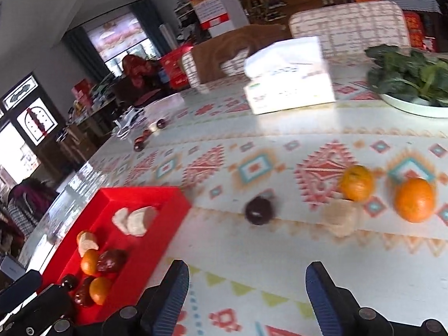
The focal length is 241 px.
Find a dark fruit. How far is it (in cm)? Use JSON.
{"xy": [259, 210], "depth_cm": 21.9}
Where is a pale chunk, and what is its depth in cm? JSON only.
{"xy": [342, 220], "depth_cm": 17.8}
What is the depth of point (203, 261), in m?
0.23
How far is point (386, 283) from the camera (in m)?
0.14
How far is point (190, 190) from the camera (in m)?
0.32
